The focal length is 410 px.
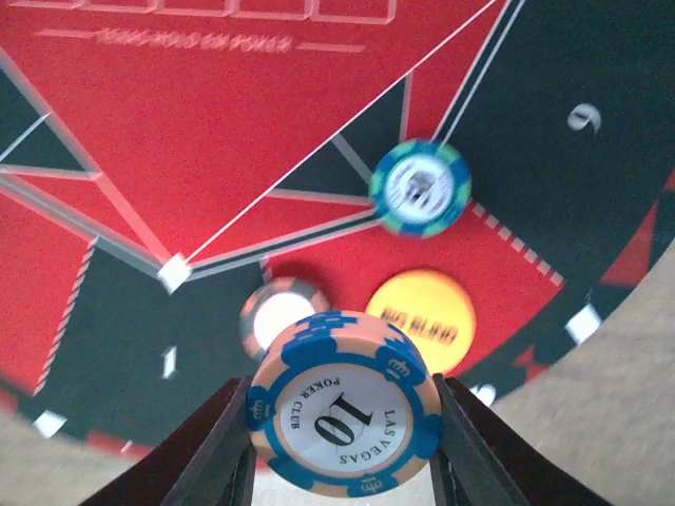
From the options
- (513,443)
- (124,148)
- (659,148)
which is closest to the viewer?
(513,443)

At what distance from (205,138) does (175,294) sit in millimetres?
77

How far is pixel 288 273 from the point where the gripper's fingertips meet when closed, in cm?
10.5

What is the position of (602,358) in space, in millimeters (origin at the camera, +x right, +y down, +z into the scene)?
(121, 48, 185)

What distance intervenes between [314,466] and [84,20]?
0.734ft

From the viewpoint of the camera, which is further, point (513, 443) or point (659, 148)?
point (659, 148)

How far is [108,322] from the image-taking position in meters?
0.206

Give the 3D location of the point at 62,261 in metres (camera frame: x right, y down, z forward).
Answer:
(-0.138, 0.005, 0.206)

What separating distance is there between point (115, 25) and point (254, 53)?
0.229 feet

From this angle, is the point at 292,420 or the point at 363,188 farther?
the point at 363,188

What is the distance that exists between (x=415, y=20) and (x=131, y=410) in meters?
0.232

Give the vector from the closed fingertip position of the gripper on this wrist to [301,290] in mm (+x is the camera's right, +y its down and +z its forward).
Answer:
(-17, -18, 85)

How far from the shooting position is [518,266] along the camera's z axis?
7.22 inches

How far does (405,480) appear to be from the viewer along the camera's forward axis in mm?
81

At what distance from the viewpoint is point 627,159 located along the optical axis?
0.175 m

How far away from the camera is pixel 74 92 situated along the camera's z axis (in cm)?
19.9

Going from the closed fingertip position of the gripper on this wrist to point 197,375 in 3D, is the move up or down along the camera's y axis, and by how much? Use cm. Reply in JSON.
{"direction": "down", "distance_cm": 2.7}

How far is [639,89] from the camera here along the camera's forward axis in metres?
0.173

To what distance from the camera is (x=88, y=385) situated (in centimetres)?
21.0

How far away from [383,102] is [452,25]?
0.145 ft

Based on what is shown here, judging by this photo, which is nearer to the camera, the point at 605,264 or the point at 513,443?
the point at 513,443

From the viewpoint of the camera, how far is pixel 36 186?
0.204 meters

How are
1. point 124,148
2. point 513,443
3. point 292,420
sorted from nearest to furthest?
point 513,443 < point 292,420 < point 124,148

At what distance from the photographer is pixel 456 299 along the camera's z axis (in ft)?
0.603

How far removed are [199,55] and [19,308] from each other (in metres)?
0.158

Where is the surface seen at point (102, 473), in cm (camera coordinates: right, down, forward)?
(-12.3, 11.7, 21.6)

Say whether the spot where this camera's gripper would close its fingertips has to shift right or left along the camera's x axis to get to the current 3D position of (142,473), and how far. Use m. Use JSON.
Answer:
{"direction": "left", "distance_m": 0.027}
